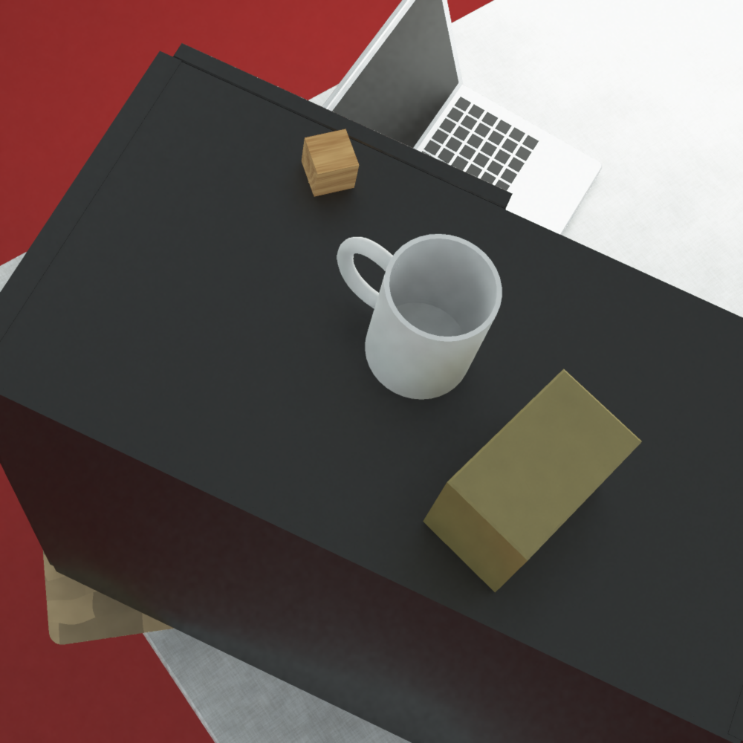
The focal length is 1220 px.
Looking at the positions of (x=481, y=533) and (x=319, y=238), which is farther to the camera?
(x=319, y=238)

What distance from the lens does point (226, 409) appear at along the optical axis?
0.760 meters

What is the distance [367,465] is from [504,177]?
0.769 metres

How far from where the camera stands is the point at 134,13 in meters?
2.249

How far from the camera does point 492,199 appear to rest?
84.3 cm

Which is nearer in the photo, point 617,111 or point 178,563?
point 178,563

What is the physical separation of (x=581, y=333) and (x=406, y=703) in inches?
15.71

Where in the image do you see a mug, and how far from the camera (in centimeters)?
[432, 302], 79.7 centimeters

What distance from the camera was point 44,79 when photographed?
2.172 meters

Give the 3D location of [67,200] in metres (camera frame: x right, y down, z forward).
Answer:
(-0.199, -0.112, 0.801)

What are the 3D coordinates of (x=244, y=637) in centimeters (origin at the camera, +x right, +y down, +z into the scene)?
(-11.4, 23.9, 109.7)

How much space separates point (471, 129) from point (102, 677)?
0.960 m

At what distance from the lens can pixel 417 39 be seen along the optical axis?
1.365 metres

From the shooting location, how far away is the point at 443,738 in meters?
1.107

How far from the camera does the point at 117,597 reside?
1.197 meters

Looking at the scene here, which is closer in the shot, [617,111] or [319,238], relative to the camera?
[319,238]

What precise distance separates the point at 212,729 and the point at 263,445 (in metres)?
0.532

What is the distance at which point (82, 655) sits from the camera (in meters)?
1.802
